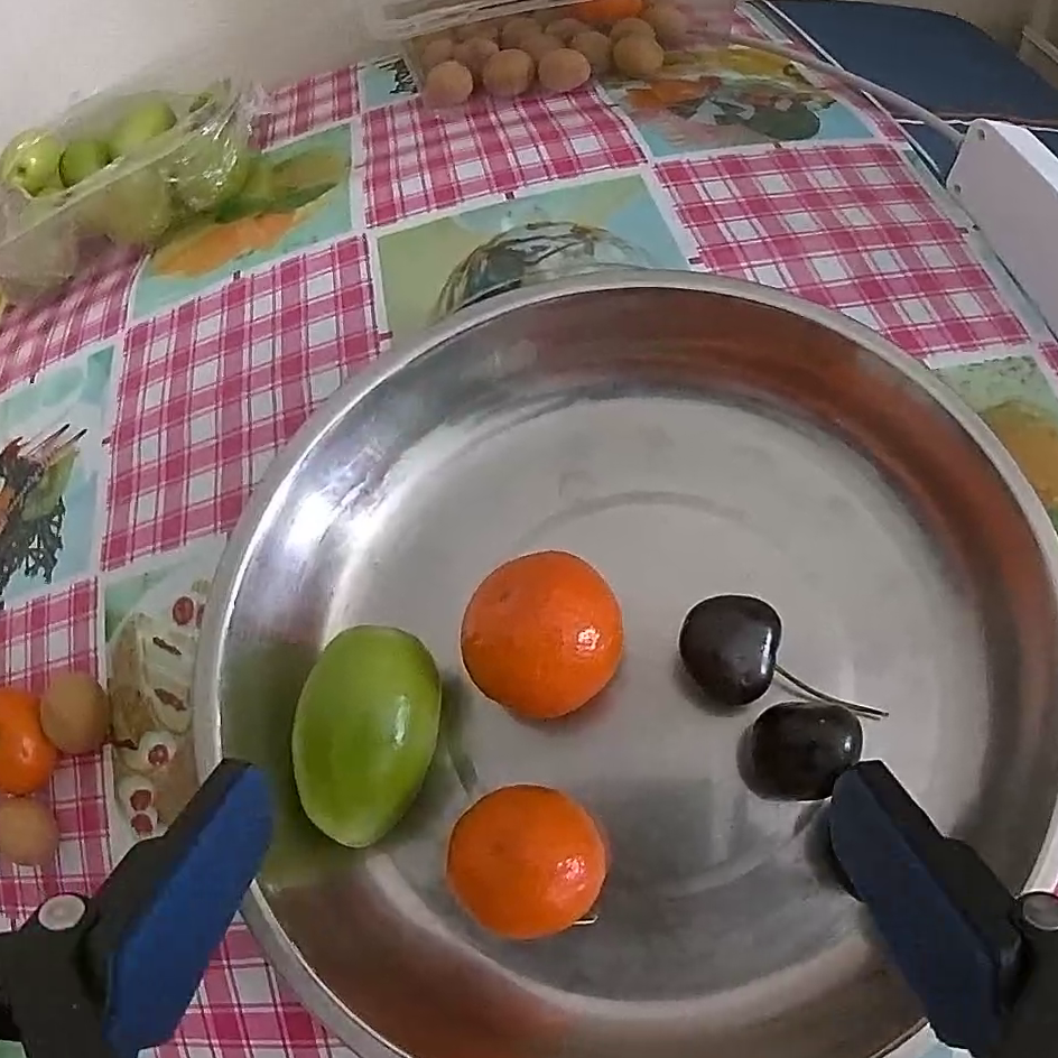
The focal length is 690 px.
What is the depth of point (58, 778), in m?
0.195
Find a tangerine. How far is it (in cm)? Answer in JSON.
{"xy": [540, 624], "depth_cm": 15.9}
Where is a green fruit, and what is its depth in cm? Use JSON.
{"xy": [367, 711], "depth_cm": 15.9}
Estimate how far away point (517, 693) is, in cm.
16.1
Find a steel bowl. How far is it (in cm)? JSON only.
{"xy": [690, 432], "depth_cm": 20.8}
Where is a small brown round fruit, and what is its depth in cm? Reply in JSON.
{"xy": [509, 73], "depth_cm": 28.2}
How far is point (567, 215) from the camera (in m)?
0.252
